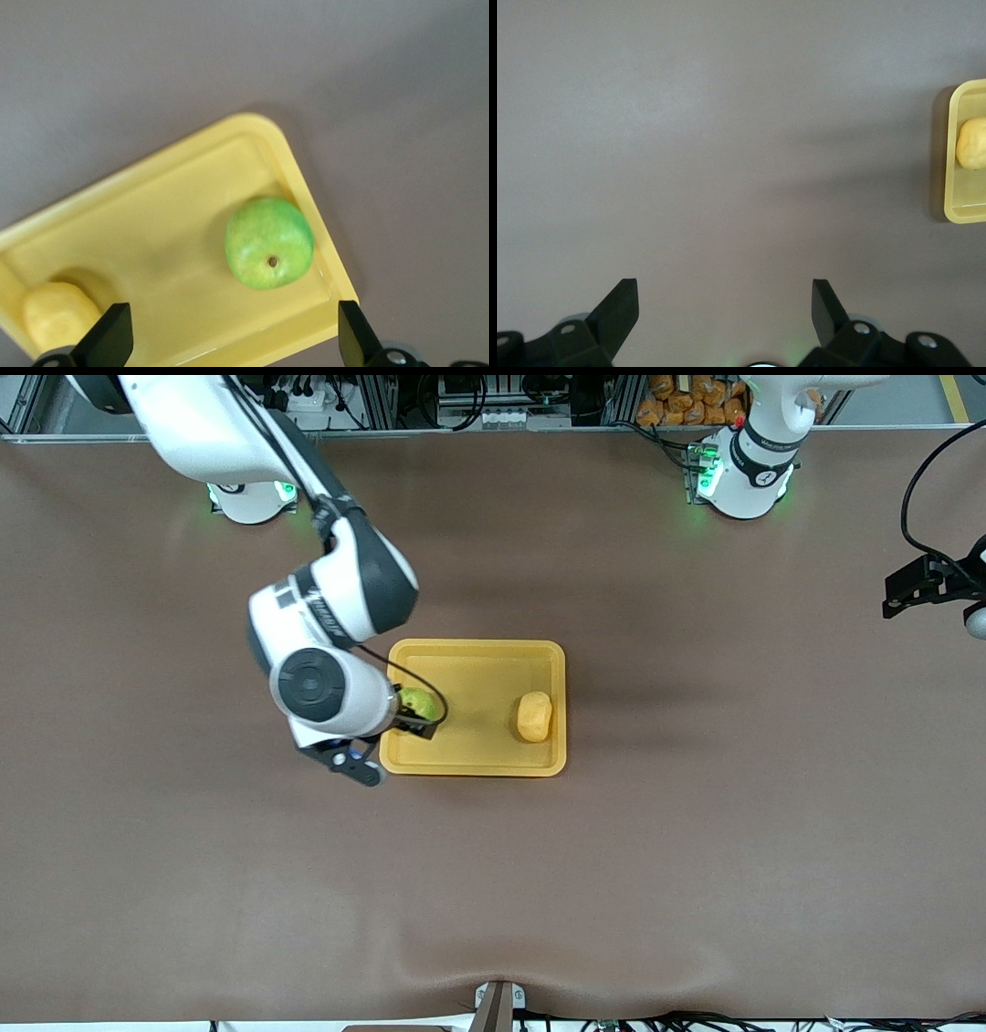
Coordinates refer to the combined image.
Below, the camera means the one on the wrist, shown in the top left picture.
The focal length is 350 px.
Edge to edge, how wide is the apple @ (269, 244)?

~8.1 centimetres.

At what distance from the camera does the potato @ (57, 314) appear?

~32.4 centimetres.

Looking at this photo, what's the depth of the tray @ (147, 225)?

~34.9 centimetres.

